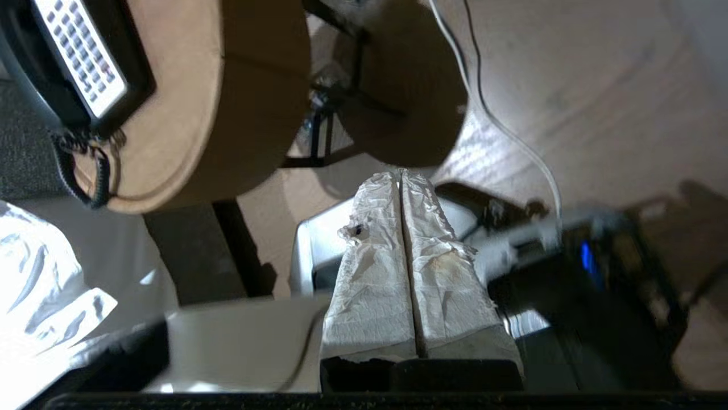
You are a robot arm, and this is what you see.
Q1. Is pixel column 416, row 19 set back farther from the camera than pixel column 152, row 192?
A: Yes
B: No
A1. A

Q2. Of the two, pixel column 114, row 293 and pixel column 245, row 213, which is closest to the camera?
A: pixel column 245, row 213
B: pixel column 114, row 293
A2. B

Q3. Judging from the image, how far is pixel column 75, row 91 from pixel column 245, row 213?
A: 0.105 metres
B: 0.824 metres
C: 0.209 metres
D: 0.415 metres
A3. B

Q4. Pixel column 228, row 206 is how far from the camera?
A: 0.658 metres
B: 0.353 metres
C: 2.279 metres
D: 1.224 metres
A4. D

Q5. closest to cam between pixel column 75, row 91 and pixel column 560, row 198?
A: pixel column 560, row 198
B: pixel column 75, row 91
A5. B

